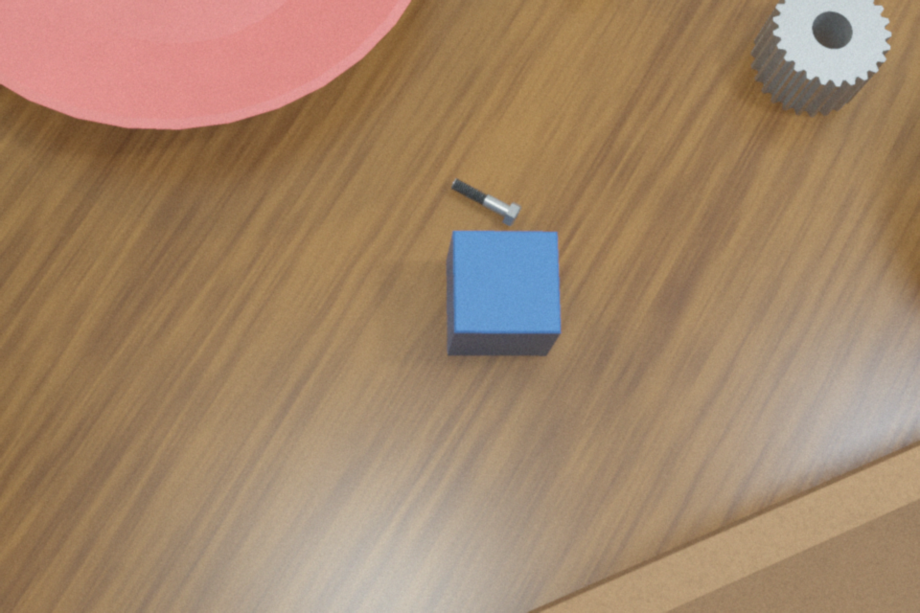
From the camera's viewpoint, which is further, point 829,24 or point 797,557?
point 829,24

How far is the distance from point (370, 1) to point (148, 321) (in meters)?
0.111

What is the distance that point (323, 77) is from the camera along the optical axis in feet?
1.231

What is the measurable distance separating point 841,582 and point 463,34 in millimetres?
193

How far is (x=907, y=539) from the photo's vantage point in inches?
14.77

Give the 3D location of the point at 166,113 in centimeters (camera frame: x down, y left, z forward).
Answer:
(-5.3, 8.1, 37.1)

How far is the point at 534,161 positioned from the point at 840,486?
0.464ft

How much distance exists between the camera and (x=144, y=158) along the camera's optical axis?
0.390m

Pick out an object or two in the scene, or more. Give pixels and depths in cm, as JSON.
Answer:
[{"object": "gear", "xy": [816, 66], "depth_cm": 38.8}]

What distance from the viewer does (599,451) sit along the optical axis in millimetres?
378

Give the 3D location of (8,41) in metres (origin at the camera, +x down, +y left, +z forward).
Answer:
(-0.074, 0.126, 0.377)

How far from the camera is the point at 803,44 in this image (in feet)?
1.279

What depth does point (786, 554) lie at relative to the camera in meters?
0.299

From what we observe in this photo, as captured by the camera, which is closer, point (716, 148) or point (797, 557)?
point (797, 557)

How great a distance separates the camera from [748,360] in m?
0.388

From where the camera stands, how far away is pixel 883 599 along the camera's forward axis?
1.215 feet

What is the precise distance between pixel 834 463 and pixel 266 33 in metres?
0.205
